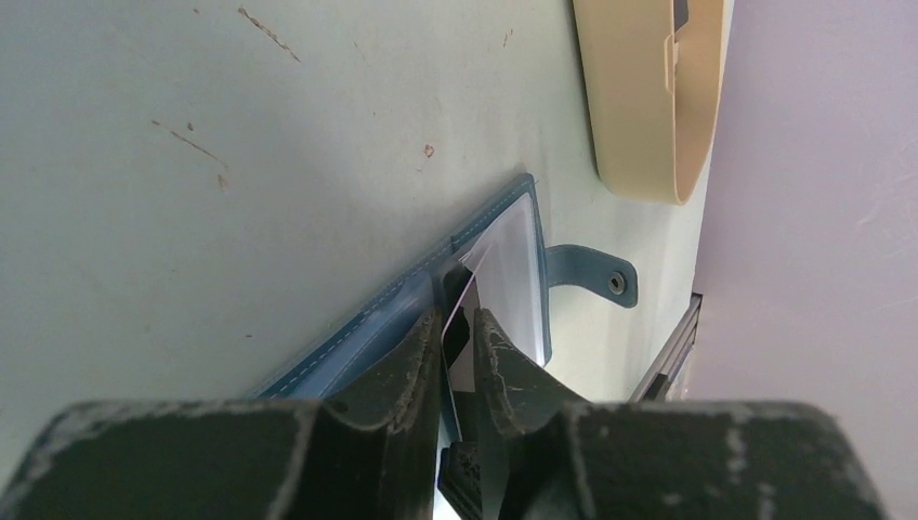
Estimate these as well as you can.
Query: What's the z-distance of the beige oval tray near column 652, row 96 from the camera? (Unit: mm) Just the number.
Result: 198
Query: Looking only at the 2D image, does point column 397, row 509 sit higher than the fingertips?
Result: no
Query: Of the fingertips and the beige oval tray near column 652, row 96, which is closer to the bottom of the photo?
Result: the fingertips
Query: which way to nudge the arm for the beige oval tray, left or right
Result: right
